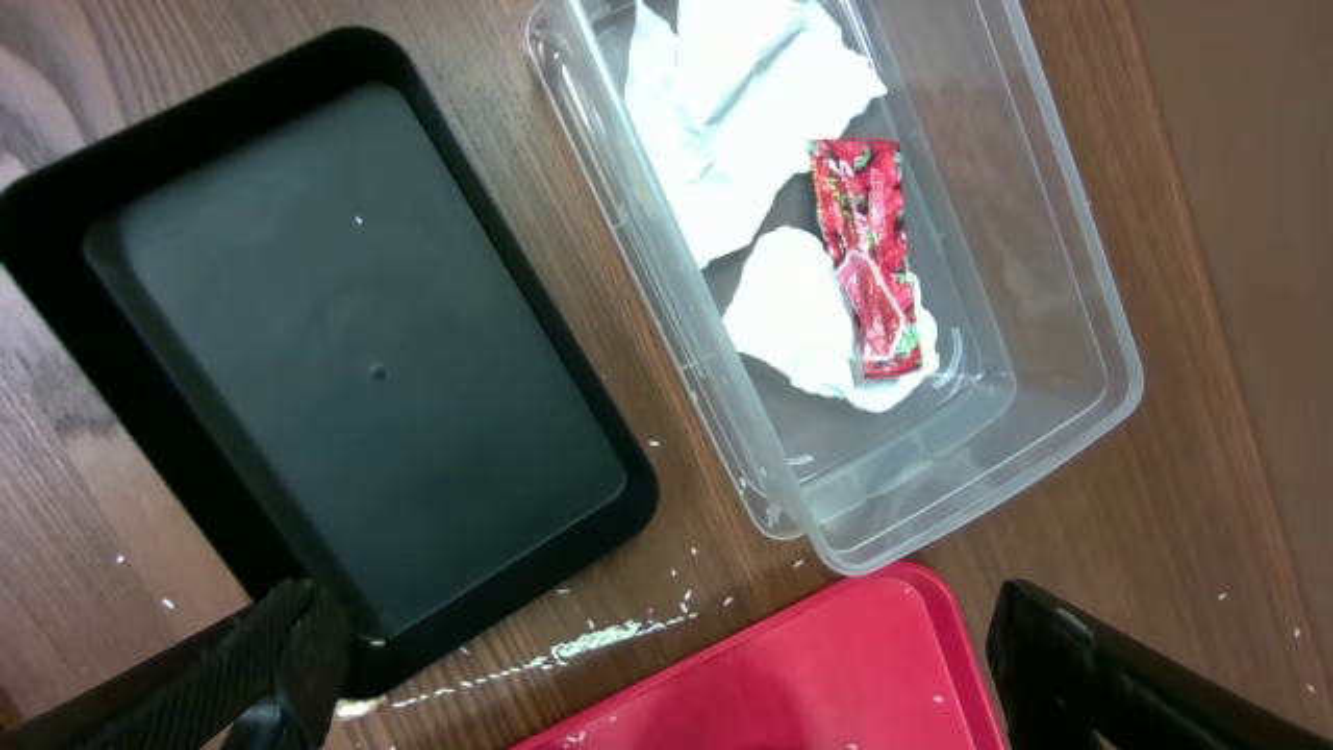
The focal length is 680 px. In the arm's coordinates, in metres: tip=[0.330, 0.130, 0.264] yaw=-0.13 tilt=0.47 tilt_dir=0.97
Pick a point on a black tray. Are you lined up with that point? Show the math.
Black tray: pixel (261, 257)
Going straight down, the gripper lands at: (550, 415)
Error right in the image: about -0.140 m
Error up in the image: about 0.078 m
Image right, in the arm's axes = (cos(yaw), sin(yaw)) = (cos(-0.13), sin(-0.13)) = (0.992, -0.130)
Image up, in the arm's axes = (-sin(yaw), cos(yaw)) = (0.130, 0.992)
Move = error right * image right + error up * image up = -0.140 * (0.992, -0.130) + 0.078 * (0.130, 0.992) = (-0.129, 0.096) m
Target = tip + move = (0.330, 0.130) + (-0.129, 0.096) = (0.201, 0.226) m
Distance to move = sqrt((-0.129)^2 + 0.096^2) = 0.161 m
Lined up (within 0.02 m)? 0.161 >= 0.02, so no
